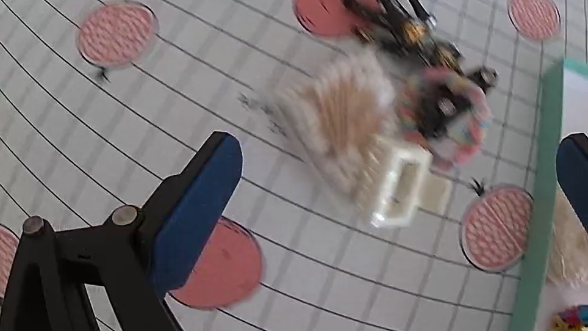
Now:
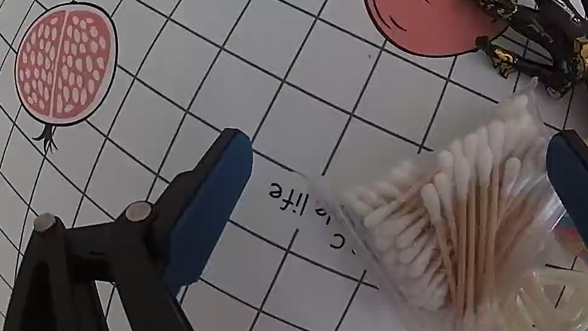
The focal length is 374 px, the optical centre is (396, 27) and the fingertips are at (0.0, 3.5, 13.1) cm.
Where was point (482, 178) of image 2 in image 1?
[345, 80]
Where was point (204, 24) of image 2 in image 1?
[208, 17]
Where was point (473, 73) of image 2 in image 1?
[348, 44]
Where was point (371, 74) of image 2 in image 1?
[296, 44]
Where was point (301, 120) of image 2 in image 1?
[258, 65]
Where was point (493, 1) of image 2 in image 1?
[362, 9]
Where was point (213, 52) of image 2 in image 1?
[213, 30]
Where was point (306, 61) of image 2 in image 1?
[262, 37]
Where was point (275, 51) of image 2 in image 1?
[246, 32]
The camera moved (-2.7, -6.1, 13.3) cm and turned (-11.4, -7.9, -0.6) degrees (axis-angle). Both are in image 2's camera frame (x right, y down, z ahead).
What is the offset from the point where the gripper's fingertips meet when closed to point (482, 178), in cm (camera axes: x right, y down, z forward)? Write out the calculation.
Same point in image 1: (345, 80)
Lens distortion: large, but it has little effect on this depth
Corrected for the turn = (345, 80) rotated by (11.4, 7.9, 0.6) degrees = (397, 5)
Disparity in y = 5 - 178 = -173 px
Pixels from centre = 5 - 27 = -22 px
Depth = (focal length * move down - pixels from centre * move ahead) / disparity = (374 * (-6.1) - (-22) * 13.3) / (-173) = (-2281.4 - (-292.6)) / (-173) = -1988.8 / (-173) = 11.5 cm
Right of the camera ~ 2.9 cm
Down from the camera ~ 5.0 cm
From the fingertips = (right, down, depth) - fingertips = (2.9, 5.0, 11.5) - (0.0, 3.5, 13.1) = (2.9, 1.5, -1.6) cm
Is that point where the fingertips would close? maybe
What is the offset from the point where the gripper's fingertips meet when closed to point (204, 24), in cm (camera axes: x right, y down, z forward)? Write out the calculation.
Same point in image 1: (208, 17)
Lens distortion: large, but it has little effect on this depth
Corrected for the turn = (208, 17) rotated by (11.4, 7.9, 0.6) degrees = (266, -58)
Disparity in y = -58 - 24 = -82 px
Pixels from centre = -58 - 27 = -85 px
Depth = (focal length * move down - pixels from centre * move ahead) / disparity = (374 * (-6.1) - (-85) * 13.3) / (-82) = (-2281.4 - (-1130.5)) / (-82) = -1150.9 / (-82) = 14.0 cm
Right of the camera ~ -7.9 cm
Down from the camera ~ -0.1 cm
From the fingertips = (right, down, depth) - fingertips = (-7.9, -0.1, 14.0) - (0.0, 3.5, 13.1) = (-7.9, -3.6, 0.9) cm
Is that point where the fingertips would close? no
